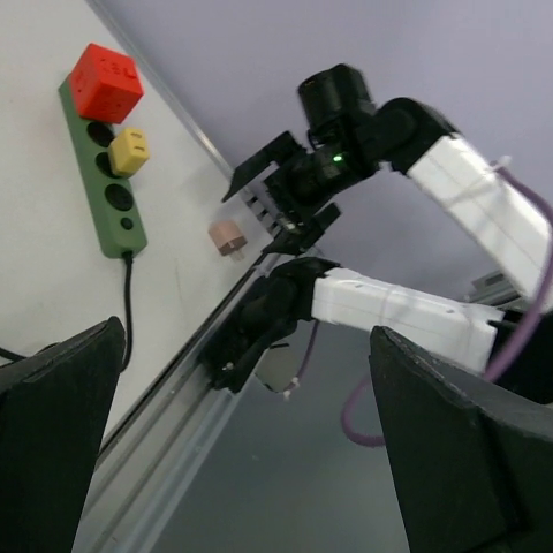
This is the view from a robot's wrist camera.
Relative to the yellow plug, is steering to the right a move toward or away from it?
Away from
Would swinging the camera left bring the yellow plug closer to the middle of the image?
Yes
If this photo were printed as a transparency, would the red cube socket appear on the right or left when viewed face-up?
Left
